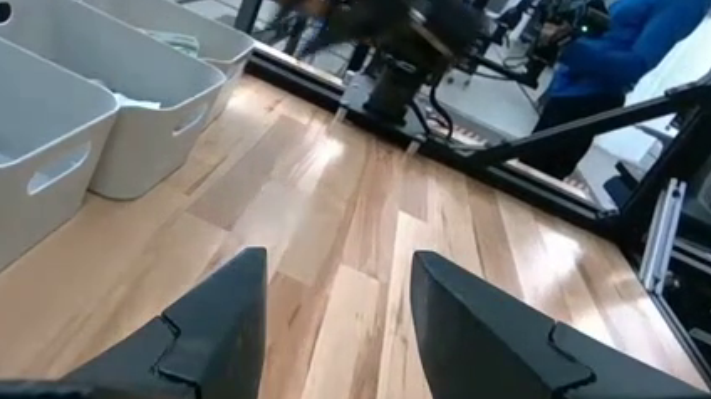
Query: Estimate how far from the lens the surface at (67,277) is. Tell me briefly.
Result: 296 millimeters, roughly.
Query: How much distance separates the camera from the surface at (426,356)? Answer in a sentence.
Result: That's 99 millimeters.
Query: Find the distance between the surface at (415,168) and the camera. Answer in a sentence.
Result: I'd say 711 millimeters.
Query: what is the distance from camera to the surface at (369,331) minus the distance to the surface at (69,321)
Answer in a sentence.
Result: The surface at (369,331) sits 113 millimeters further back.
Query: Assess if the surface at (12,213) is at a larger distance from the camera than the surface at (262,240).
Result: No
